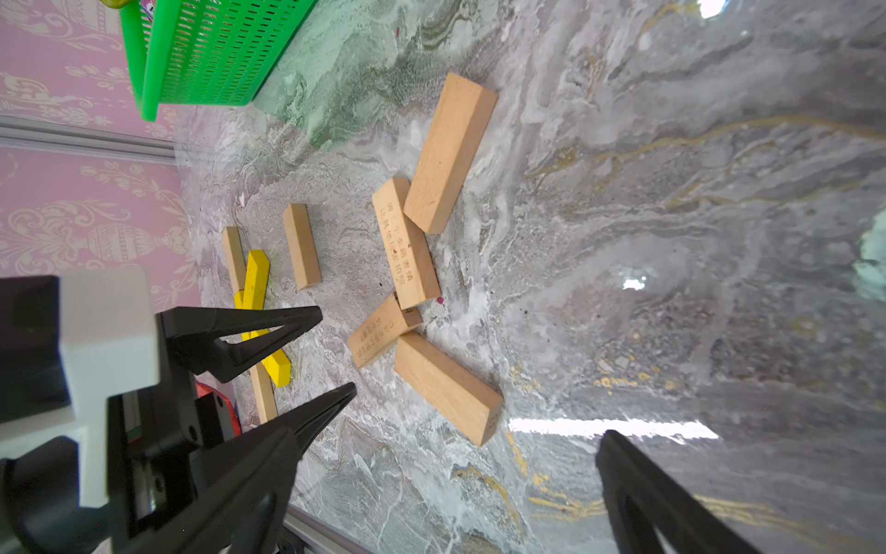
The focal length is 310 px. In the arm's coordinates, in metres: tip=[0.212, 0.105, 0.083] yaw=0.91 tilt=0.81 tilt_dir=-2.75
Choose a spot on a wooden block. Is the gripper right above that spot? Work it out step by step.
Wooden block: at (457, 393)
Where the gripper would land: (549, 372)
Offset right in the picture ≈ -0.047 m
Offset up in the picture ≈ -0.020 m
Picture right, in the arm's axes = (cos(yaw), sin(yaw)) = (cos(0.91), sin(0.91)) = (0.614, 0.790)
Picture up, in the arm's axes = (-sin(yaw), cos(yaw)) = (-0.790, 0.614)
Move = offset right × picture right + offset up × picture up = -0.047 × (0.614, 0.790) + (-0.020) × (-0.790, 0.614) = (-0.013, -0.049) m
Goal = tip + move = (0.212, 0.105) + (-0.013, -0.049) = (0.199, 0.056) m
Length of the move = √((-0.013)² + (-0.049)²) = 0.051 m
Lined up (within 0.02 m)? 0.051 ≥ 0.02, so no
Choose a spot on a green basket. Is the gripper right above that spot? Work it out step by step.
Green basket: at (204, 56)
Where the gripper would land: (549, 372)
Offset right in the picture ≈ -0.277 m
Offset up in the picture ≈ 0.201 m
Picture right, in the arm's axes = (cos(yaw), sin(yaw)) = (cos(0.91), sin(0.91)) = (0.614, 0.790)
Picture up, in the arm's axes = (-sin(yaw), cos(yaw)) = (-0.790, 0.614)
Move = offset right × picture right + offset up × picture up = -0.277 × (0.614, 0.790) + 0.201 × (-0.790, 0.614) = (-0.329, -0.095) m
Goal = tip + move = (0.212, 0.105) + (-0.329, -0.095) = (-0.117, 0.010) m
Length of the move = √((-0.329)² + (-0.095)²) = 0.342 m
Lined up (within 0.02 m)? 0.342 ≥ 0.02, so no
